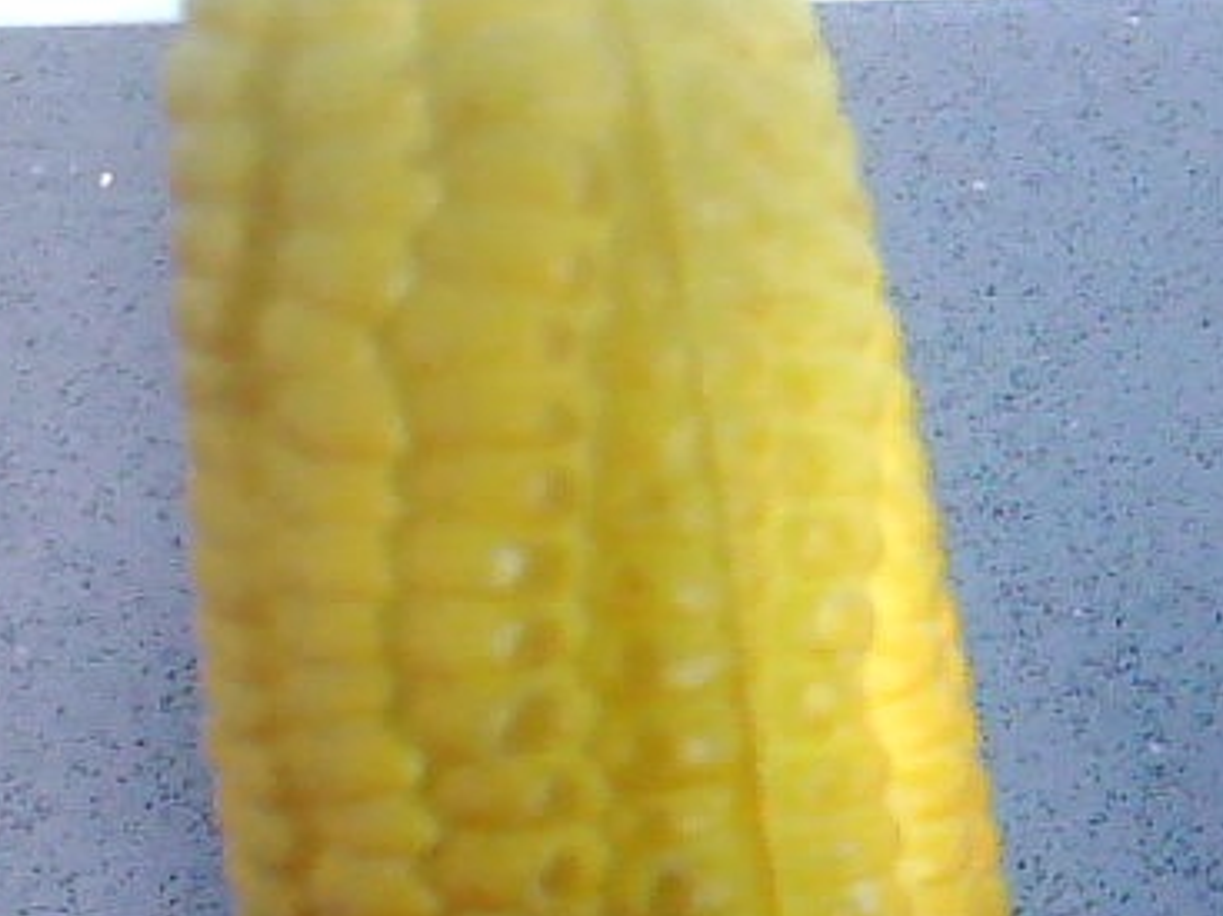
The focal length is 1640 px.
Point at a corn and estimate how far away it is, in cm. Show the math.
Location: (611, 834)
Edge pixels: (221, 793), (969, 683)
Span in the image = sqrt((969 - 221)^2 + (793 - 683)^2) = 756 px
True span ≈ 4.2 cm
Depth = focal length * true span / span in the image = 1640 * 4.2 / 756 = 9.1 cm
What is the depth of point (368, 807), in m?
0.085
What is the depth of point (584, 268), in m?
0.082
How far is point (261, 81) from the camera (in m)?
0.082
